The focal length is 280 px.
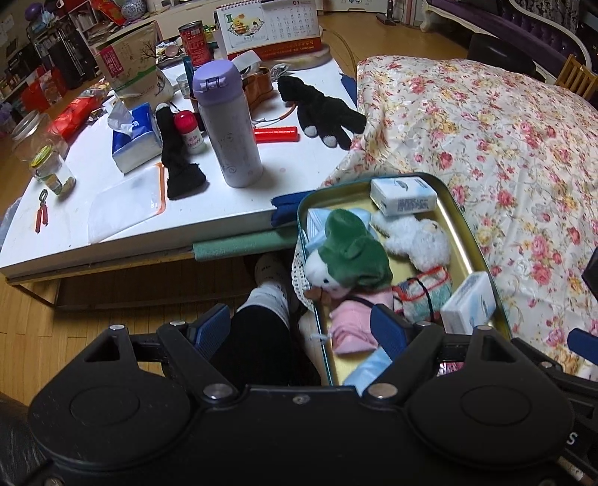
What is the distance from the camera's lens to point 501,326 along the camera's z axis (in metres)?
0.242

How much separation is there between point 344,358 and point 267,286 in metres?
0.230

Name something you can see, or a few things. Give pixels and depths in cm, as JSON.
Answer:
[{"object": "black knitted glove", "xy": [321, 108], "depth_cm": 46.5}]

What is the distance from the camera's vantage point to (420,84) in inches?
16.03

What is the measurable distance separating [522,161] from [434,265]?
22.0cm

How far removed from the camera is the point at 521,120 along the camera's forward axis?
319 mm

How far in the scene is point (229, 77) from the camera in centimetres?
26.6

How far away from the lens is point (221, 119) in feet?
0.997

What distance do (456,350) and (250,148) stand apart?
1.148 ft

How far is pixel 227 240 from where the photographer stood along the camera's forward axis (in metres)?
0.418

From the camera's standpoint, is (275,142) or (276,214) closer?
(276,214)

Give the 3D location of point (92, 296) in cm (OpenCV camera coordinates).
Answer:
(-60.7, 15.3, 63.2)

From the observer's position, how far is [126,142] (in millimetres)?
418

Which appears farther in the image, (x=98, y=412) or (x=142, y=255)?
(x=142, y=255)

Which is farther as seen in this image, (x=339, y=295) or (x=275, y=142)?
(x=275, y=142)

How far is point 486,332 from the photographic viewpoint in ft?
0.268

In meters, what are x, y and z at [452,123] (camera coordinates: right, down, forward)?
(0.228, -0.183, 0.350)

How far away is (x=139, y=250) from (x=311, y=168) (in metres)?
0.317
